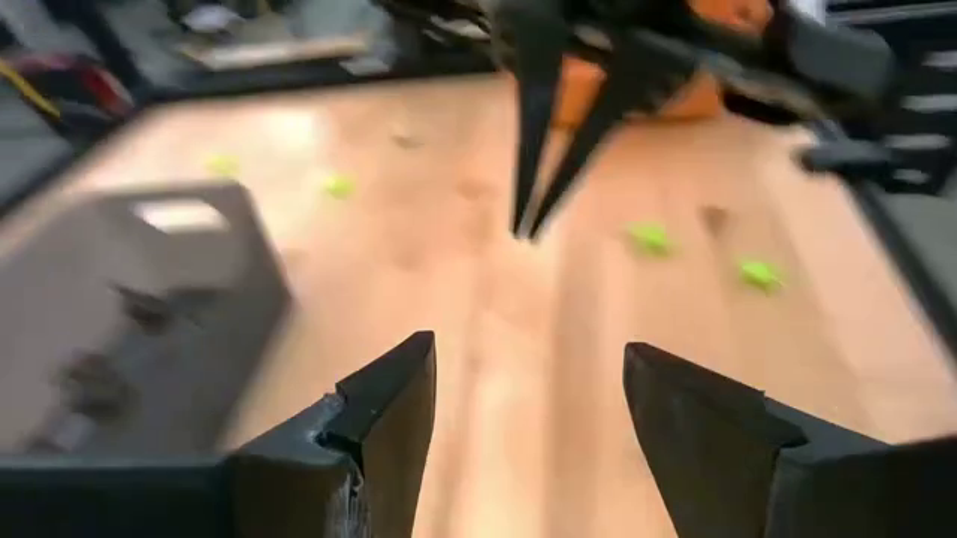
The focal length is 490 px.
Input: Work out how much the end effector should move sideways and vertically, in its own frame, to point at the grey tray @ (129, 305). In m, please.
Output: The in-plane displacement from the gripper axis to the grey tray @ (129, 305) amounts to 0.254 m left and 0.078 m down.
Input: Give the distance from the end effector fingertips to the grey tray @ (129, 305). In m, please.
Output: The gap from the gripper tips to the grey tray @ (129, 305) is around 0.336 m.
